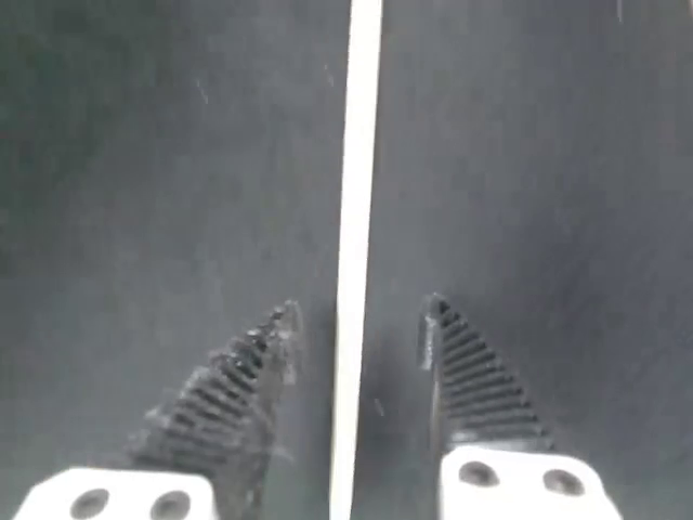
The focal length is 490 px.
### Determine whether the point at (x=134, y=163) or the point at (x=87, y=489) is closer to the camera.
the point at (x=87, y=489)

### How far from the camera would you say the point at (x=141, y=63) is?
12.4 cm

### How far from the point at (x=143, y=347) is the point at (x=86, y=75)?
7.3 cm

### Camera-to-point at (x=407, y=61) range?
13.1 cm

